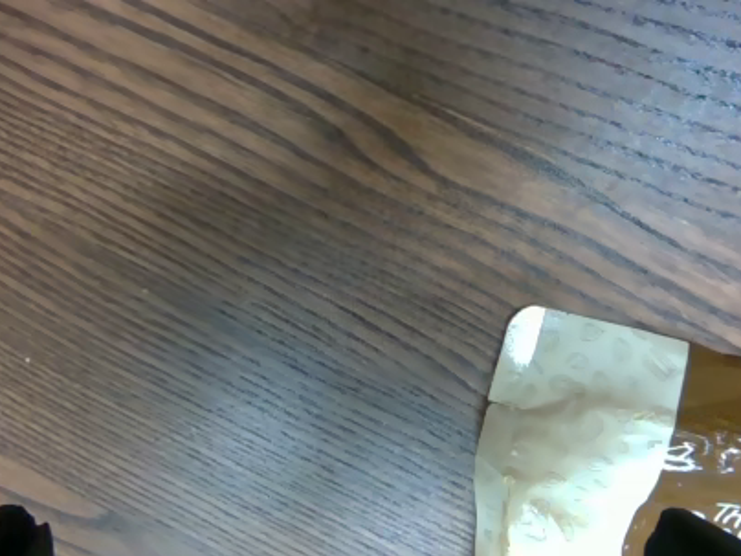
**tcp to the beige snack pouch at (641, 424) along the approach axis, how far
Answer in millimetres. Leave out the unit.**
61

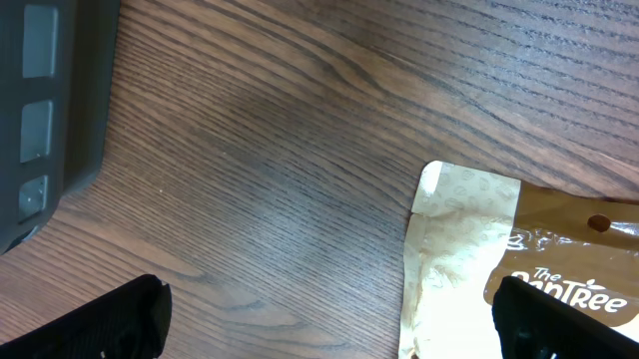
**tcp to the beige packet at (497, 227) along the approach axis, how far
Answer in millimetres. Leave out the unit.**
51

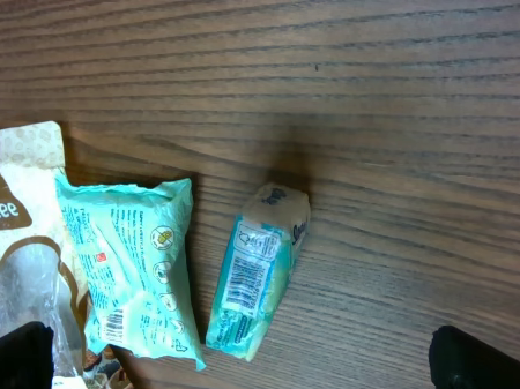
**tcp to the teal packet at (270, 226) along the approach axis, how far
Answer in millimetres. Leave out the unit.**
60

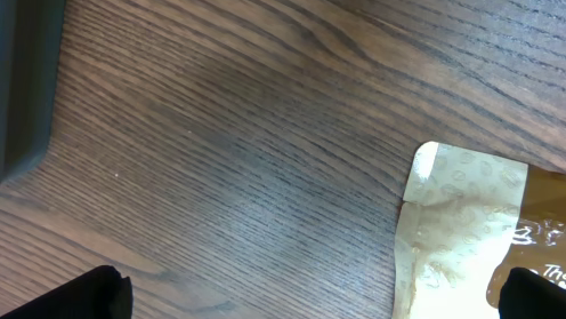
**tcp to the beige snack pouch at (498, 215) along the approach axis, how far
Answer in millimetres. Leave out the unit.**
60

